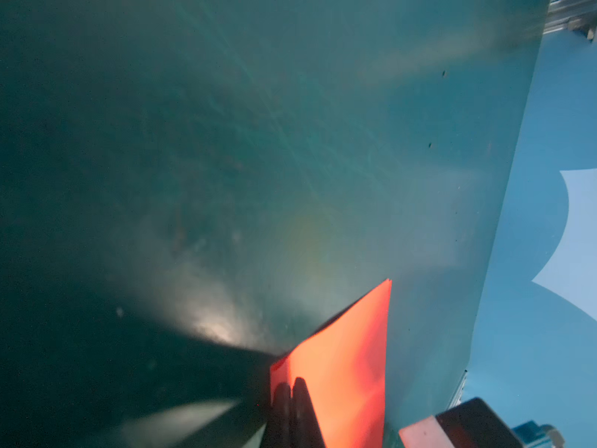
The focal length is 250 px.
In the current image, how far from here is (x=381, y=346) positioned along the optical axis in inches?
5.58

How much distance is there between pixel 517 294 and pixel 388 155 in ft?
2.035

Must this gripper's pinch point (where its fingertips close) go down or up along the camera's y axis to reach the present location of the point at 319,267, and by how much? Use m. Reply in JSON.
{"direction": "up", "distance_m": 0.039}

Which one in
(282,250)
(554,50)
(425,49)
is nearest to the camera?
(282,250)

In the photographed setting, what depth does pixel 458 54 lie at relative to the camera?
0.173 m

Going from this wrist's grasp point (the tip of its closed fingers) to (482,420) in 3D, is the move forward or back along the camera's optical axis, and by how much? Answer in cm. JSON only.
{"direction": "forward", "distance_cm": 2.8}

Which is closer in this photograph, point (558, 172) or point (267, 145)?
point (267, 145)

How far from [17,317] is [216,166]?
0.143 feet

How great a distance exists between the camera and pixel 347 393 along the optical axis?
115 millimetres

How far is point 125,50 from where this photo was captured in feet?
0.149

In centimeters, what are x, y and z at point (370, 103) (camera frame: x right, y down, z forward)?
(2.9, -4.6, 10.6)

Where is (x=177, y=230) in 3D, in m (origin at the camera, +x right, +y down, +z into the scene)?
(-0.028, 0.002, 0.056)

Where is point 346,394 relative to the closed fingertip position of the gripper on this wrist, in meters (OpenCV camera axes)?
(0.026, 0.019, 0.023)

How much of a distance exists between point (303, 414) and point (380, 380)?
3.74 inches

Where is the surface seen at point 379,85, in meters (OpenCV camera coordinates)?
(0.034, -0.054, 0.109)

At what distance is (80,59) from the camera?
0.041m

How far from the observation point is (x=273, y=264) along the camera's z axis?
0.262ft

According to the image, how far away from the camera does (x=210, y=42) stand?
5.6 centimetres

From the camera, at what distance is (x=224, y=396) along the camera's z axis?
0.240 ft

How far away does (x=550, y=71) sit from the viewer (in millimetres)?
490

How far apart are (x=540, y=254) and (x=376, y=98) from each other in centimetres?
62.4

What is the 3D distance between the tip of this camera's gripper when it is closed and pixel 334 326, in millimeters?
32

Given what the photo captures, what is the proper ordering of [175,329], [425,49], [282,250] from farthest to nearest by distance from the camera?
1. [425,49]
2. [282,250]
3. [175,329]

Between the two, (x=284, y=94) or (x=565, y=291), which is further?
(x=565, y=291)

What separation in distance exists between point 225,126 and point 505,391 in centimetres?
81.3

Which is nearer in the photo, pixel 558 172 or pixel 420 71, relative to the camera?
pixel 420 71

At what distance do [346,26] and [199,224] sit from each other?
0.258 ft
